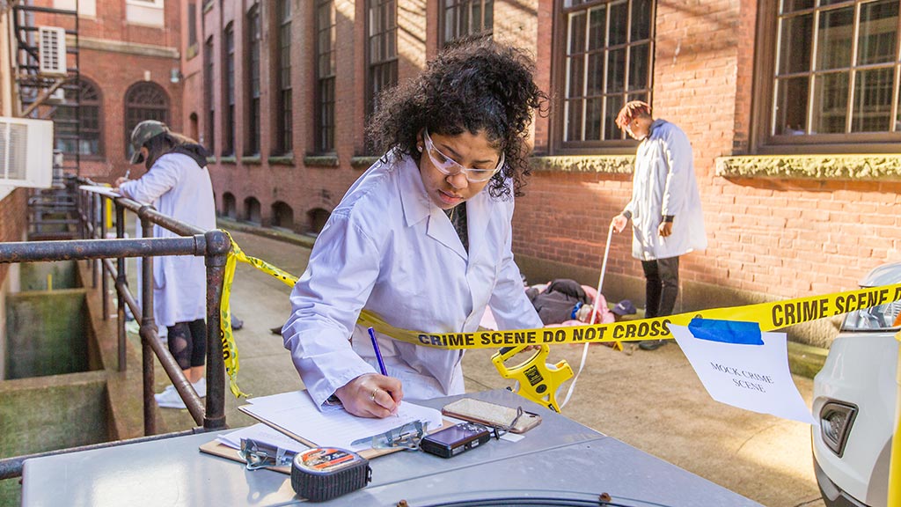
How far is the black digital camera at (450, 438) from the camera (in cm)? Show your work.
Edge pixels: (422, 451), (486, 427)
Actual size ≈ 13.4 cm
Size in the image = √((486 − 422)² + (451 − 427)²) = 68 px
Focal length ≈ 730 px
Depth = focal length × actual size / size in the image = 730 × 13.4 / 68 = 143.9 cm
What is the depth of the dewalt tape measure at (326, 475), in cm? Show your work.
Edge pixels: (290, 475), (371, 475)
Actual size ≈ 13.6 cm
Size in the image = 371 − 290 = 81 px
Depth = focal length × actual size / size in the image = 730 × 13.6 / 81 = 122.6 cm
